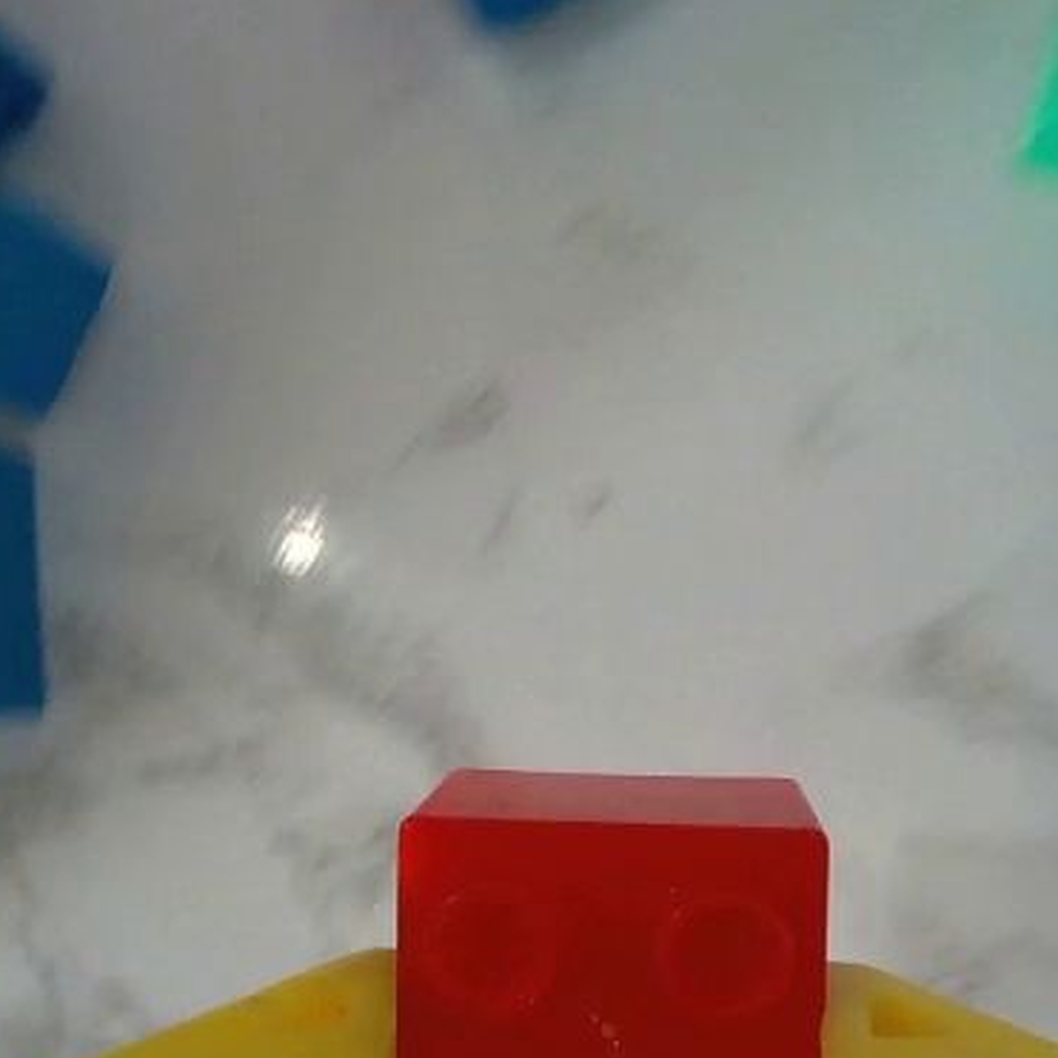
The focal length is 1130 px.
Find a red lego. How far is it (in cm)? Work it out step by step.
Pixel: (611, 933)
Endpoints: (400, 1019), (819, 1019)
Apparent size = 819 - 400 = 419 px
Physical size ≈ 2.8 cm
Distance from the camera = focal length · physical size / apparent size = 1130 · 2.8 / 419 = 7.6 cm
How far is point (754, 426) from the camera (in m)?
0.180
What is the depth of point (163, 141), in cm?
20.6
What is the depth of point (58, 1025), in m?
0.193
